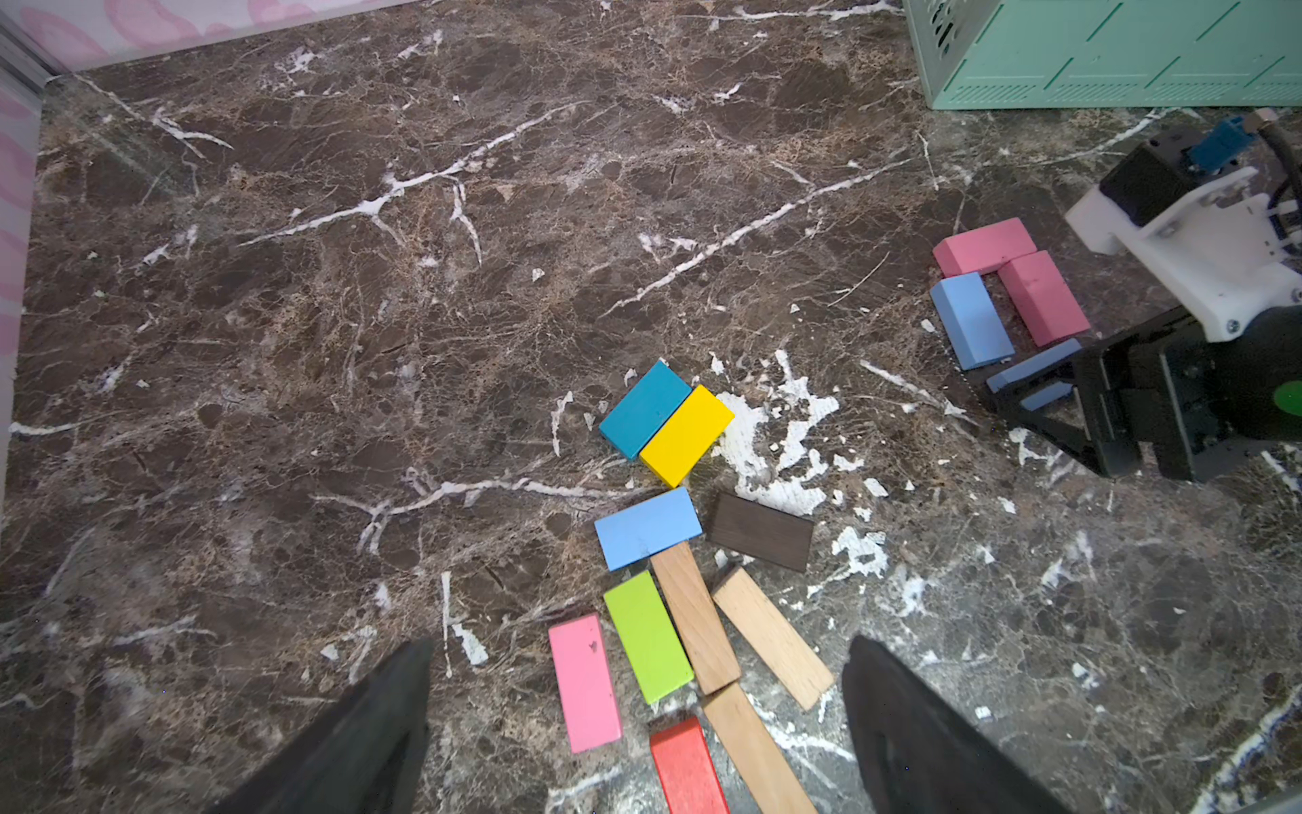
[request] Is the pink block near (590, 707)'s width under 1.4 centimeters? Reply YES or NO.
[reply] NO.
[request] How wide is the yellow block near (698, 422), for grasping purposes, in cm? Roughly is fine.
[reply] Approximately 3 centimeters.
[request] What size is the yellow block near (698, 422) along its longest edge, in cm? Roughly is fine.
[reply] Approximately 6 centimeters.
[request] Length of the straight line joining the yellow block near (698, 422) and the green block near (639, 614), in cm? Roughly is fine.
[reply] Approximately 11 centimeters.
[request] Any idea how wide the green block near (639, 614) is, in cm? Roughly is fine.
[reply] Approximately 3 centimeters.
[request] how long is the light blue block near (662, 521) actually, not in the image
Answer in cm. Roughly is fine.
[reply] Approximately 6 centimeters.
